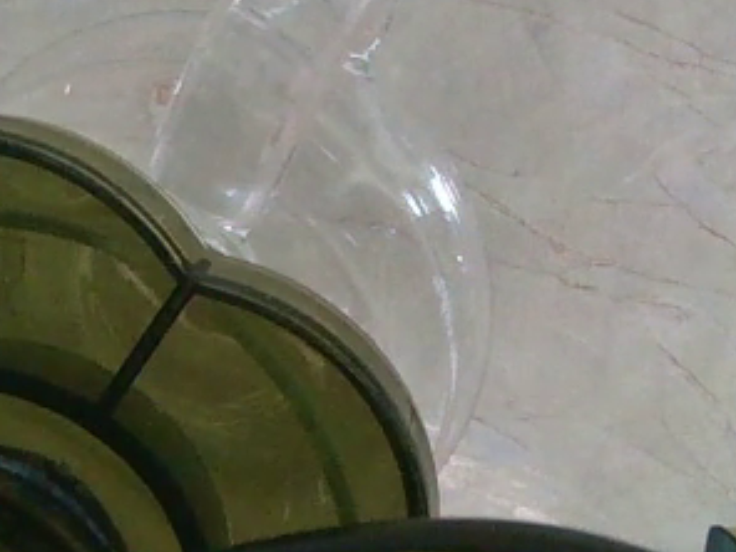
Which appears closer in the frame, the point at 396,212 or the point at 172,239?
the point at 172,239

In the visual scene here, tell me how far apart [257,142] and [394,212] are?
3.0 cm

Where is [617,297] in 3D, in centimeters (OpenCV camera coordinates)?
(4.9, 0.4, 19.2)

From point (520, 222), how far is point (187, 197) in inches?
2.58

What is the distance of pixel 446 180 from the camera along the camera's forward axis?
188mm

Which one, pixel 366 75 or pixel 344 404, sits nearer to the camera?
pixel 344 404

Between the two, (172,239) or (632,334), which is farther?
(632,334)

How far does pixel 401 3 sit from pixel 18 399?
111 millimetres

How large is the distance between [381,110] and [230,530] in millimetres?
104

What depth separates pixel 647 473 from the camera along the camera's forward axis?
20.2cm

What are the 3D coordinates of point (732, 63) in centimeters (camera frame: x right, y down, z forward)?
(6.6, -3.9, 17.6)

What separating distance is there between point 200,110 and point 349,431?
0.358ft

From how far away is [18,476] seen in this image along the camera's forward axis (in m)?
0.094

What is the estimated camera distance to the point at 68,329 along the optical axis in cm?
9.4

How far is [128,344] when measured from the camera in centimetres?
9.4

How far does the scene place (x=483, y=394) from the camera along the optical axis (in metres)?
0.200

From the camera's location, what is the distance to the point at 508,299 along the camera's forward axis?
19.4cm

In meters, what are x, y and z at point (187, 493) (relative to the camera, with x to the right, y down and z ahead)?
(-0.018, 0.021, 0.098)

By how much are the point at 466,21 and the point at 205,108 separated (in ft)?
0.173

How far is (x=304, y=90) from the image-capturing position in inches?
7.28

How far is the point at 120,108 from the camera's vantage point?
0.620 ft
